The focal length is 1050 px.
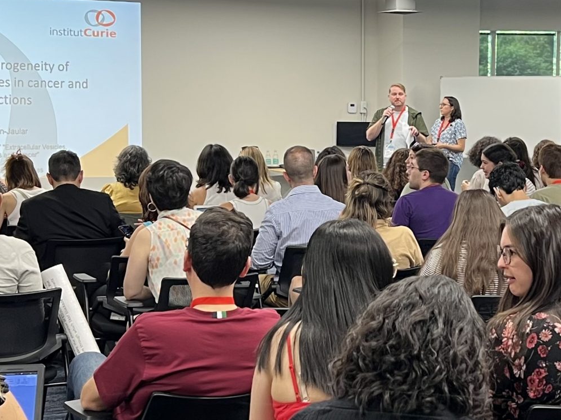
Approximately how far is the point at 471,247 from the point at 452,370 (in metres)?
2.49

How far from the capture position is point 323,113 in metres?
13.9

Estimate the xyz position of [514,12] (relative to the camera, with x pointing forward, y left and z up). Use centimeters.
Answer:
(1439, -325, 276)

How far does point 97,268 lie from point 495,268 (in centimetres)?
243

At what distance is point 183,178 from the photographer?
501cm

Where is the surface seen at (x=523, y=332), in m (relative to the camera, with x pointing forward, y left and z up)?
(2.67, -0.62, -0.31)

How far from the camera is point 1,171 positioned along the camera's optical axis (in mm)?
11858

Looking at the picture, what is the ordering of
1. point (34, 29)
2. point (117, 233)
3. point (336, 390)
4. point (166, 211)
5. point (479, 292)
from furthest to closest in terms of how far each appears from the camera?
point (34, 29) > point (117, 233) > point (166, 211) > point (479, 292) > point (336, 390)

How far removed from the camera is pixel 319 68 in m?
13.9

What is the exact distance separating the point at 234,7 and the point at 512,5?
3.95 meters

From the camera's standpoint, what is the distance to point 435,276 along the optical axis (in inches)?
76.0

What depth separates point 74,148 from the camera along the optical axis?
480 inches

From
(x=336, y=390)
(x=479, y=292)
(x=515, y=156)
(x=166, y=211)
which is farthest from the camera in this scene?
(x=515, y=156)

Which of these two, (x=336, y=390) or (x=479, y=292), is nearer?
(x=336, y=390)

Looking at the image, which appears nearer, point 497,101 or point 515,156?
point 515,156

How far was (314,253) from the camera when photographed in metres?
2.64

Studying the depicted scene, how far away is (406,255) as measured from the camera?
16.8 feet

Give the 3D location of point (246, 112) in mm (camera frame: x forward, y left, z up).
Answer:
(13452, 422, 1247)

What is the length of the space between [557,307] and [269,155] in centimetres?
1111

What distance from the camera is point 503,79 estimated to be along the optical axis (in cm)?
1344

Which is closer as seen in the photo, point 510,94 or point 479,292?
point 479,292

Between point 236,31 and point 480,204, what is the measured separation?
31.1 feet

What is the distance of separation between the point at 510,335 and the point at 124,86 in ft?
33.6
